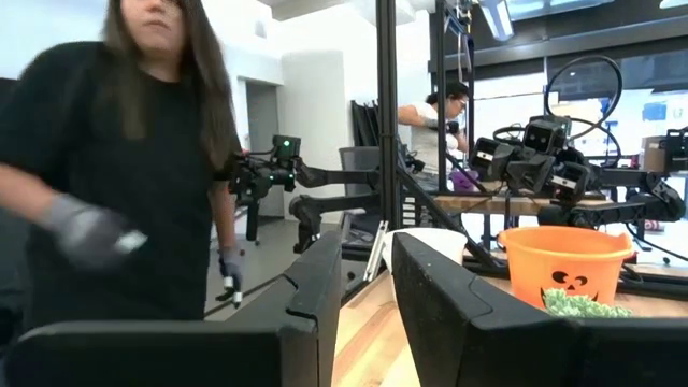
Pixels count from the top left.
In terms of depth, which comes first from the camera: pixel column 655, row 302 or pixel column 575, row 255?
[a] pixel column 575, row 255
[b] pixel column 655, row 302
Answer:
[a] pixel column 575, row 255
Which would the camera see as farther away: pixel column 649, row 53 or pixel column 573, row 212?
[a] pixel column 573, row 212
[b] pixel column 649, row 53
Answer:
[b] pixel column 649, row 53
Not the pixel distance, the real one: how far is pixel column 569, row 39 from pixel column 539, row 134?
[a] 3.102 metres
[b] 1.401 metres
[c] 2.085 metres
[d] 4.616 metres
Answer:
[d] 4.616 metres
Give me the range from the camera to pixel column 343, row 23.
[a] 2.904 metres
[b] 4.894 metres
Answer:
[b] 4.894 metres
